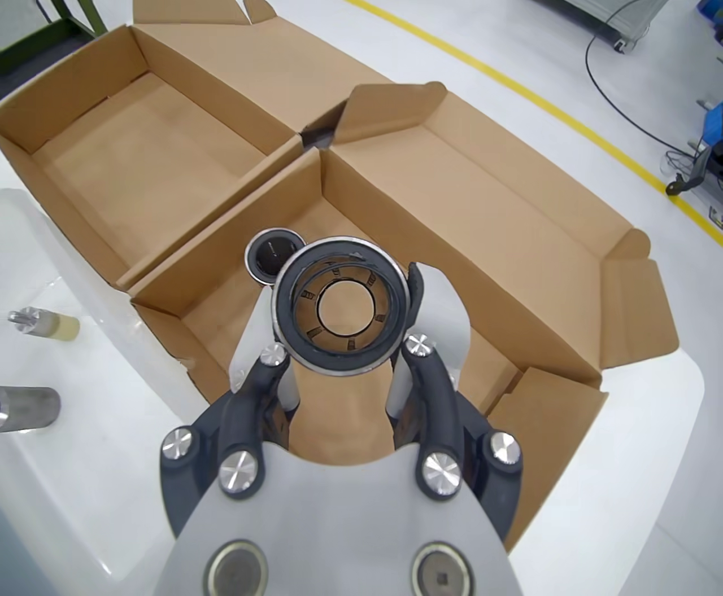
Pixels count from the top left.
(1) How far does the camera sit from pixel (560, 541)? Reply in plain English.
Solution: 0.227 m from the camera.
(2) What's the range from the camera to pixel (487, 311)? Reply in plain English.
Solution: About 0.250 m.
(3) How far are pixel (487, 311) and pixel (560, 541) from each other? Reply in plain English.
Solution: My estimate is 0.228 m.
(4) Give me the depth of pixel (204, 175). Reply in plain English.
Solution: 0.319 m or so.
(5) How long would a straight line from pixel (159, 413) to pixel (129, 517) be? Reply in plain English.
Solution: About 0.088 m apart.
